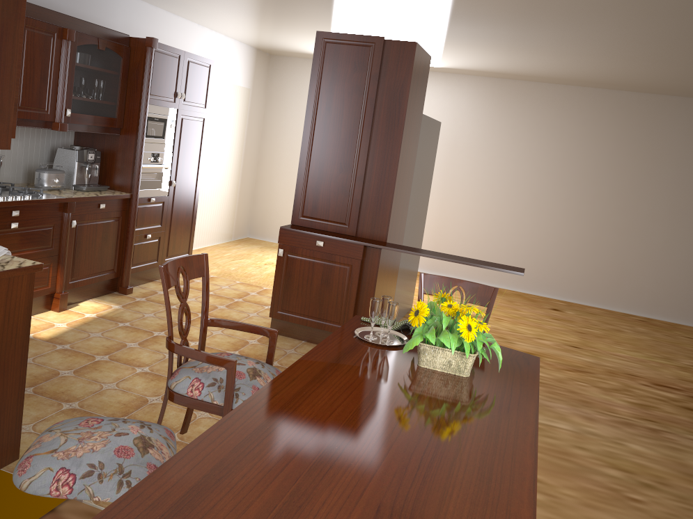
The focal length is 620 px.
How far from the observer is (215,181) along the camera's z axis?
285 inches

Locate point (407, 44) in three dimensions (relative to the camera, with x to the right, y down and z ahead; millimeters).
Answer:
(418, -1461, 4090)

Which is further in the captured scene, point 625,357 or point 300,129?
point 300,129

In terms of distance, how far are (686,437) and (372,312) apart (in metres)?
2.63

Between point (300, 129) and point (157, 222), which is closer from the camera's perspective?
point (157, 222)

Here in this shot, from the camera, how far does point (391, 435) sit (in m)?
1.56

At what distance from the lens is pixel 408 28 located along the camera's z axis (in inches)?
193

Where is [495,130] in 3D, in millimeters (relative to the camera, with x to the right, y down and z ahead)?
(1766, -1529, 7201)

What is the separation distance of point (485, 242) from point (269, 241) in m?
2.84

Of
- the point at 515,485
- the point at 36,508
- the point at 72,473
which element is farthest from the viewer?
the point at 36,508

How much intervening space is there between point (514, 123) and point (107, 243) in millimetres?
4731

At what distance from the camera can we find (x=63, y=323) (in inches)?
163

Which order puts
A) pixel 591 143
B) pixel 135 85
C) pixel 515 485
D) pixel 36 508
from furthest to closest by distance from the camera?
pixel 591 143 → pixel 135 85 → pixel 36 508 → pixel 515 485

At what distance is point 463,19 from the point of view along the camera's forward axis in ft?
14.2

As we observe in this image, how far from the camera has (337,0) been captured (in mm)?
4271

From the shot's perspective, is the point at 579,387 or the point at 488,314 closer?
the point at 488,314

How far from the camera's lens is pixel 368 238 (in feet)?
14.3

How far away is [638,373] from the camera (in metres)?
4.89

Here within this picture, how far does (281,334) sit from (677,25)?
3297 mm

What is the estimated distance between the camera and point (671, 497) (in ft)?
10.0

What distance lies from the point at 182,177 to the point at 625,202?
481 centimetres

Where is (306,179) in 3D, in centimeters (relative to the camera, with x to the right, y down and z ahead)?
(-29, -58, 443)

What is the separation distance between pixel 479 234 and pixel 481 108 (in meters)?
1.51
